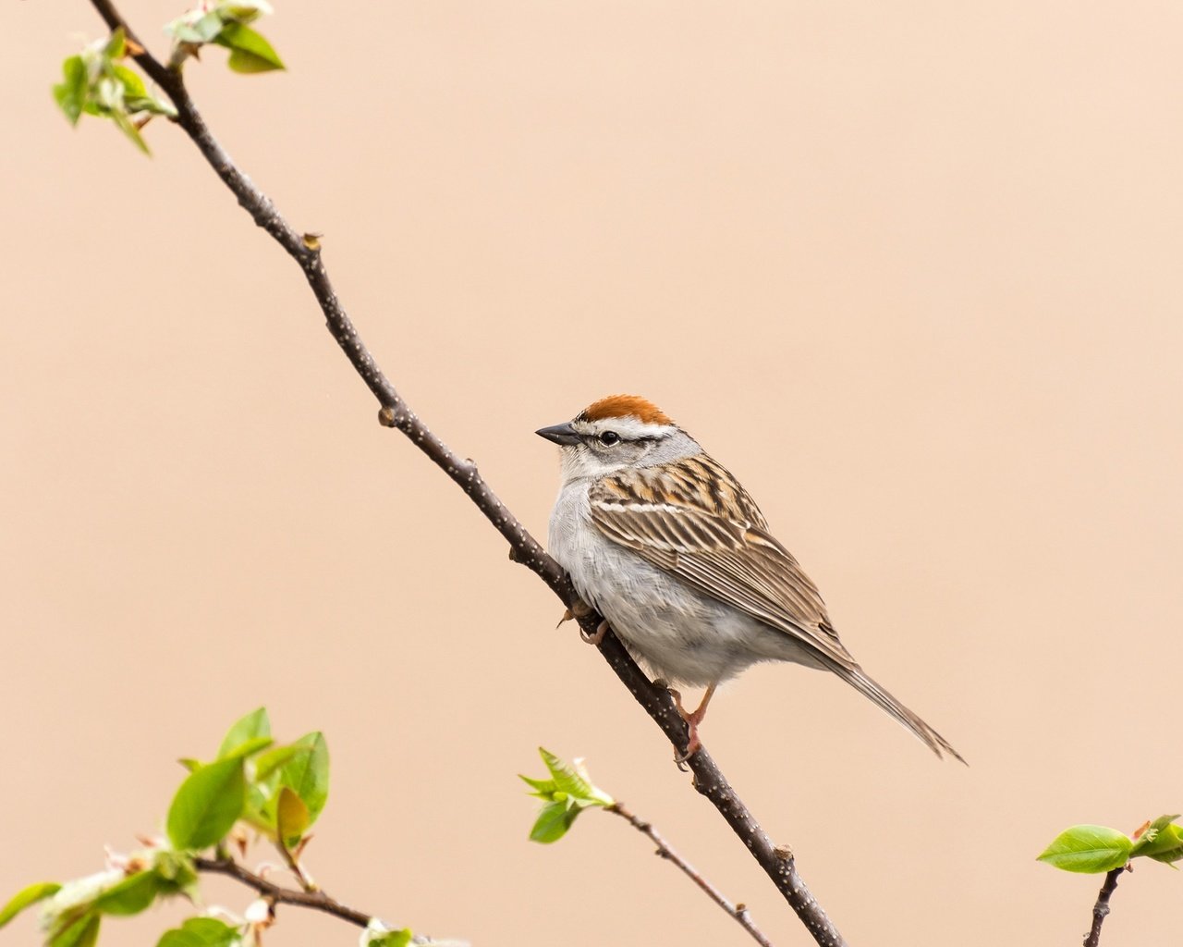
Input: Find the distance between the chipping sparrow located at (688, 561) and the point at (618, 433). Tell me briefly.
Output: Close to 5.1 centimeters.
Input: How far off is the chipping sparrow located at (688, 561) from whoever took this picture? Tell me briefly.
Output: I'd estimate 44.3 centimeters.
Input: Say the depth of the point at (696, 667). Tell me briefly.
Output: Somewhere near 43.2 centimeters.
